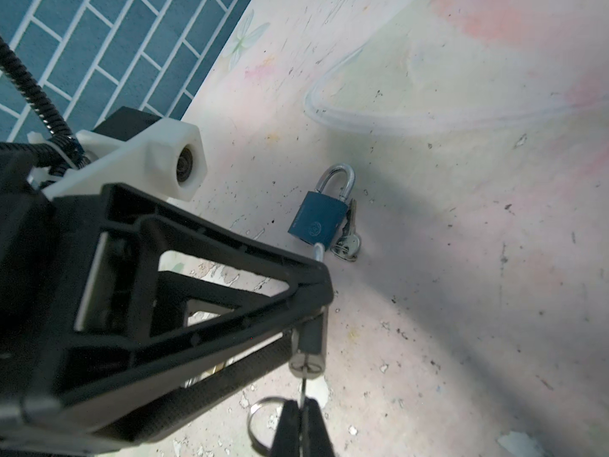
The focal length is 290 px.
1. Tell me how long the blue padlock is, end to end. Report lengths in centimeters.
6.8 centimeters
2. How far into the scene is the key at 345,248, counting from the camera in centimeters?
19.7 centimeters
